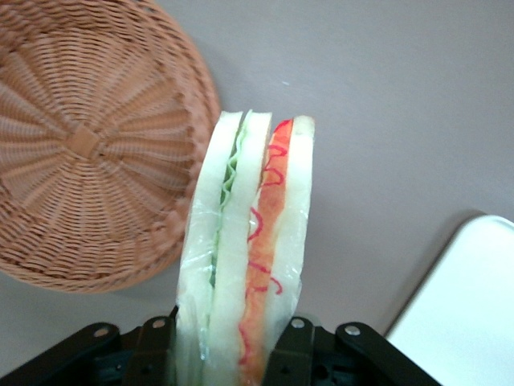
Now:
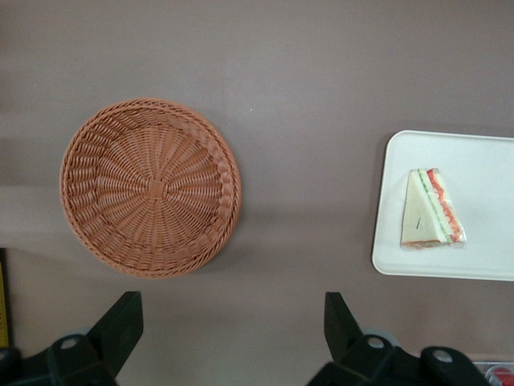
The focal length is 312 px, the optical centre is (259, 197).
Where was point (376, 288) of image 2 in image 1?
out of view
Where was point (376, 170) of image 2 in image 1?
[427, 254]
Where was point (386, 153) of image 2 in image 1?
[455, 237]
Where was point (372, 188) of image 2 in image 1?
[409, 277]
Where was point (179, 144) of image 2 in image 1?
[148, 86]
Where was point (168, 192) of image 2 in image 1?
[101, 155]
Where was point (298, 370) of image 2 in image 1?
out of view
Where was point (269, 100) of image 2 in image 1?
[320, 79]
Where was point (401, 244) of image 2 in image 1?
hidden
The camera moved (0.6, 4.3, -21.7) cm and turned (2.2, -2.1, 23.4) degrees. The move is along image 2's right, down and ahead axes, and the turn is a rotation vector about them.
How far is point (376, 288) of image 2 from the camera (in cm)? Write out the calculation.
Match in image 1: out of view, so can't triangulate
Depth by eye: about 59.6 cm
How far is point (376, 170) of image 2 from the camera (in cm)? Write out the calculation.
Match in image 1: (427, 254)
Lens distortion: small
Corrected for the turn = (427, 254) rotated by (-2.2, 2.1, -23.4) degrees = (454, 192)
Disparity in x = 454 - 376 = 78 px
Pixels from centre = 454 - 259 = 195 px
Depth = (focal length * move right - pixels from centre * move ahead) / disparity = (312 * 0.6 - 195 * (-21.7)) / 78 = (187.2 - (-4231.5)) / 78 = 4418.7 / 78 = 56.6 cm
